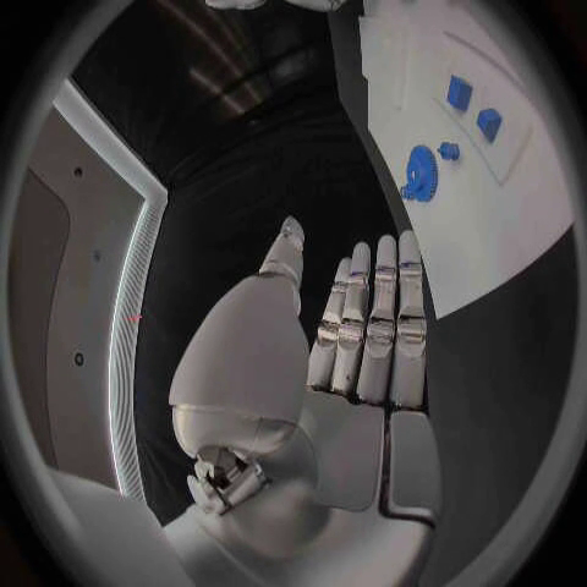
What's the depth to the round blue gear-like disc at (x=420, y=174)? Answer: 5.9 in
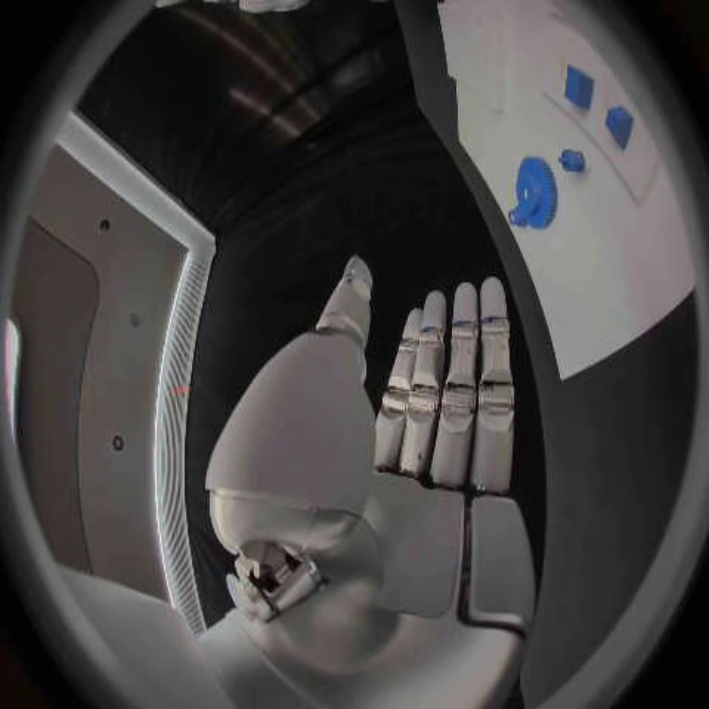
What's the depth to the spot at (x=429, y=211)? Answer: 27.6 in
